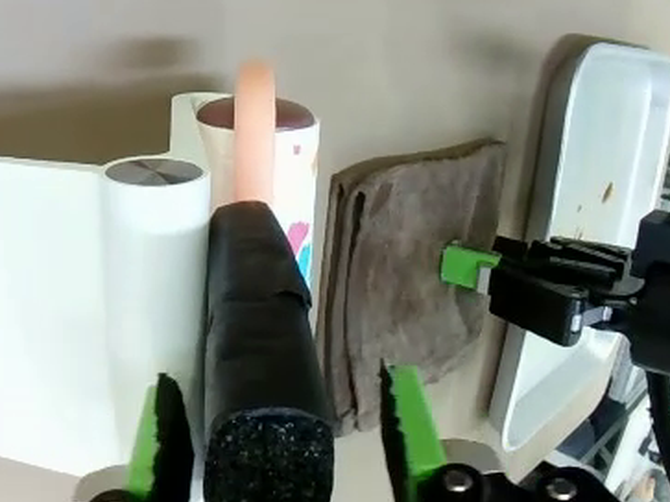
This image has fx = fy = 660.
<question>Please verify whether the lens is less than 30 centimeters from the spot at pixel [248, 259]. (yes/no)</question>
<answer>yes</answer>
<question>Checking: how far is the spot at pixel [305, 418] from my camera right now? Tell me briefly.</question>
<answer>Close to 10.1 centimeters.</answer>
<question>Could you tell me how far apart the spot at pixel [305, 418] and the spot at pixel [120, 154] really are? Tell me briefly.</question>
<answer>About 16.3 centimeters, straight-line.</answer>
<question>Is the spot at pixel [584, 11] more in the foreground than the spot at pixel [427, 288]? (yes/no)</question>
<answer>no</answer>
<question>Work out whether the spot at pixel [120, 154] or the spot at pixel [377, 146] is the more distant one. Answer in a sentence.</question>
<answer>The spot at pixel [377, 146] sits farther back.</answer>
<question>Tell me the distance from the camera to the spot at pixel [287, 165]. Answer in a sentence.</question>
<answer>That's 20.5 centimeters.</answer>
